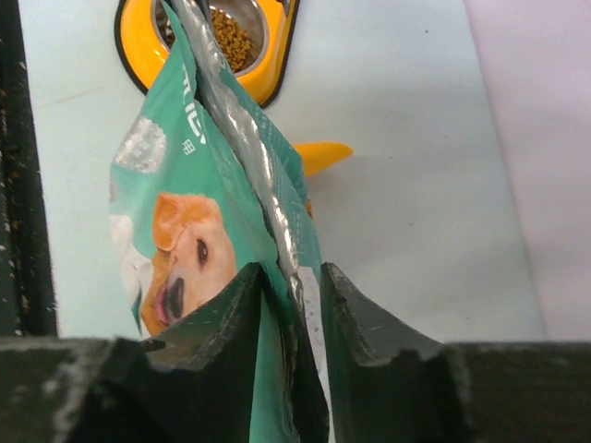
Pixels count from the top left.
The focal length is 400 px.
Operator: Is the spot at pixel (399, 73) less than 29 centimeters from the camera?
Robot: no
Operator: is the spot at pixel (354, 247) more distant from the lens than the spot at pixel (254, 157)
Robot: yes
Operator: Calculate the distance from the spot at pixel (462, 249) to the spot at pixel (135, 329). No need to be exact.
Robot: approximately 49 centimeters
